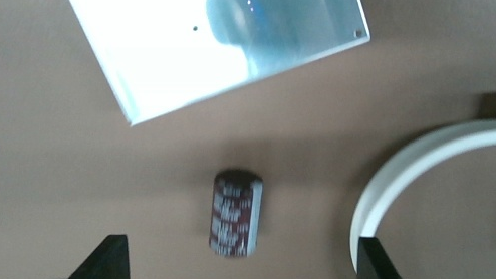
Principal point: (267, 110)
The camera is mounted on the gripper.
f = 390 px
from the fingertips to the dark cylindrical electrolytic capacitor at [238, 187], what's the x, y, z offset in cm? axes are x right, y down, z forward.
(-0.6, -1.8, 6.1)
